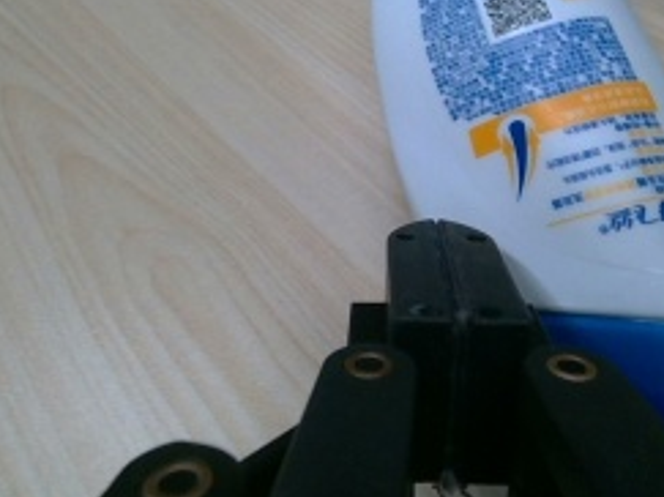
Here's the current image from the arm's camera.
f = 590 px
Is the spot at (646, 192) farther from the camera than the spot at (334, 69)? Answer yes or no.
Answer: No.
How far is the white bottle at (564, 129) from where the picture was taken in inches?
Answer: 4.6
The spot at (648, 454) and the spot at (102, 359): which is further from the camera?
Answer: spot at (102, 359)
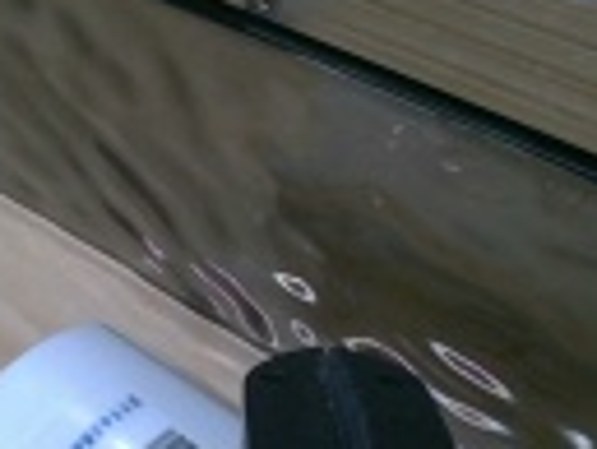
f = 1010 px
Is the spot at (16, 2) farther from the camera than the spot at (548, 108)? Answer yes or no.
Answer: No.
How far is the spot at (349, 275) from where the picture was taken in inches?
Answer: 5.6
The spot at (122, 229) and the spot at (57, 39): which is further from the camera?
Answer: spot at (122, 229)
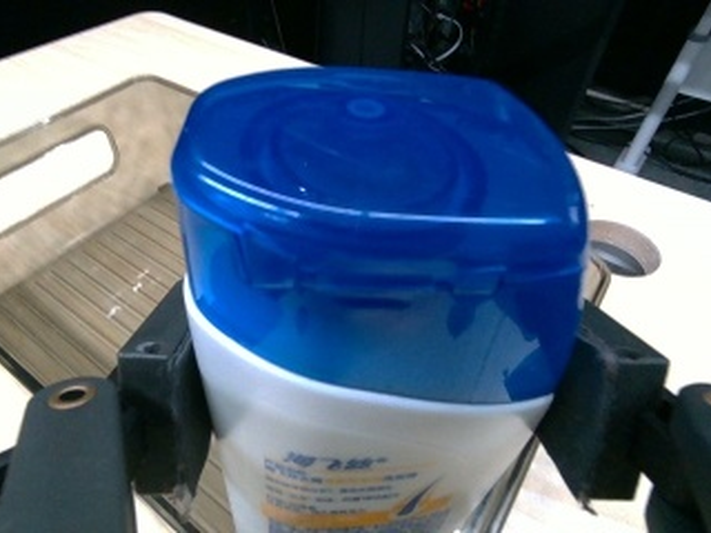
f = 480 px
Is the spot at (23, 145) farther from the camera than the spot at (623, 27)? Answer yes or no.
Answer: No.
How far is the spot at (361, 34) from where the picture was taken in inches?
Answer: 46.3
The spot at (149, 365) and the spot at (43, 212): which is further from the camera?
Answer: spot at (43, 212)
